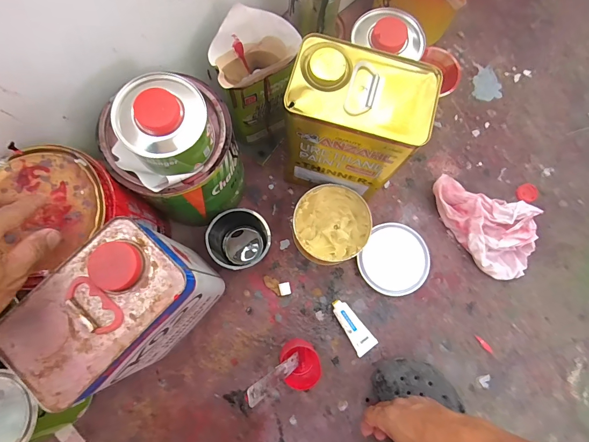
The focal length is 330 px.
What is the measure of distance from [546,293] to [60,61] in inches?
30.72

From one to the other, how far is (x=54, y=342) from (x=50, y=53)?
0.967 ft

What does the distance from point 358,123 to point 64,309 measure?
352 millimetres

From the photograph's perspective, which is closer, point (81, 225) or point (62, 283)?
point (62, 283)

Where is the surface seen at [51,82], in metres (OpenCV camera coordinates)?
(-0.268, -0.154, 0.370)

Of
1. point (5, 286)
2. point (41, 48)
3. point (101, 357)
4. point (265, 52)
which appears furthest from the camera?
point (265, 52)

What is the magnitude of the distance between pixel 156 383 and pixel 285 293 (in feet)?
0.816

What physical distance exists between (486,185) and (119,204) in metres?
0.607

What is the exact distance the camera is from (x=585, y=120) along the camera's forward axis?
0.675 meters

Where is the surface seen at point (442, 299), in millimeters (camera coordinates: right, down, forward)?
(254, 135, 576)

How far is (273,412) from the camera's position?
52.9 cm

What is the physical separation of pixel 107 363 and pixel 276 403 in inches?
12.15

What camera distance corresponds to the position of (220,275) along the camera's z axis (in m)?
0.570

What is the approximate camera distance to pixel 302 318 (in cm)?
56.2

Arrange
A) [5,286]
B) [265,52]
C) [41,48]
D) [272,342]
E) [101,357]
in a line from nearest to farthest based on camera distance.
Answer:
[5,286], [101,357], [41,48], [265,52], [272,342]

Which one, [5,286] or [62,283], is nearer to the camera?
[5,286]

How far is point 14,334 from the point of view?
12.34 inches

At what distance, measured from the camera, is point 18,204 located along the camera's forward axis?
0.324 metres

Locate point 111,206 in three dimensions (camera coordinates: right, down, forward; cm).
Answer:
(-21.0, -1.6, 38.4)

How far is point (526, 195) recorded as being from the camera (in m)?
0.621

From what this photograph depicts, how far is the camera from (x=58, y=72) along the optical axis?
0.368 m

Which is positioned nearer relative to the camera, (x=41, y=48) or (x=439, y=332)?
(x=41, y=48)

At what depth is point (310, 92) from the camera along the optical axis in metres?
0.380
